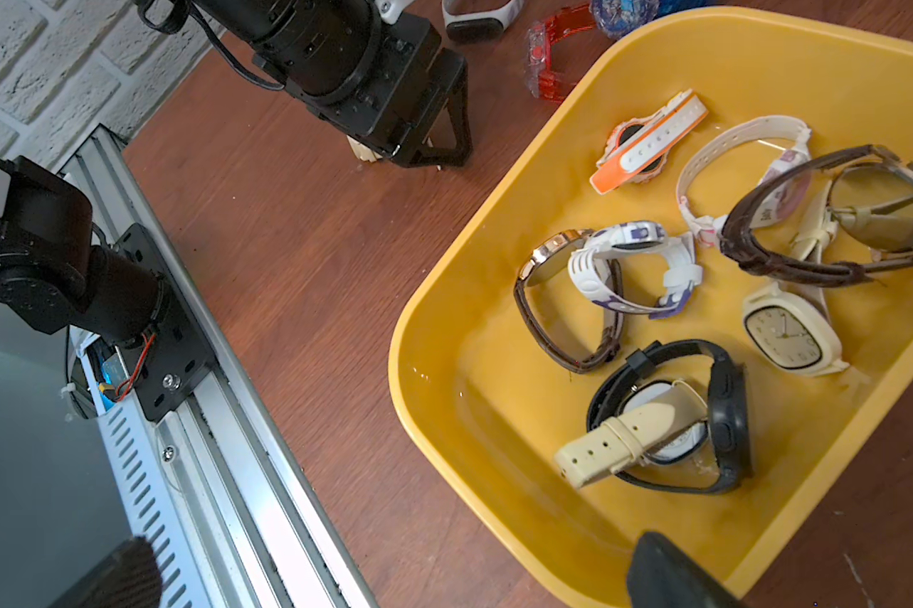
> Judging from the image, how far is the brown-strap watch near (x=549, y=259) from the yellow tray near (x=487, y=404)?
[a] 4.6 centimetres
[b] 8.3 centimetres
[b]
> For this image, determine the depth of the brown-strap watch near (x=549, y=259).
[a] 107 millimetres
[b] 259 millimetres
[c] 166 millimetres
[b]
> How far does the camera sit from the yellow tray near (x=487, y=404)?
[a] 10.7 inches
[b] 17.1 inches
[a]
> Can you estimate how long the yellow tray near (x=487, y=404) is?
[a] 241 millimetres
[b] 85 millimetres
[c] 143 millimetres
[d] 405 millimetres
[a]
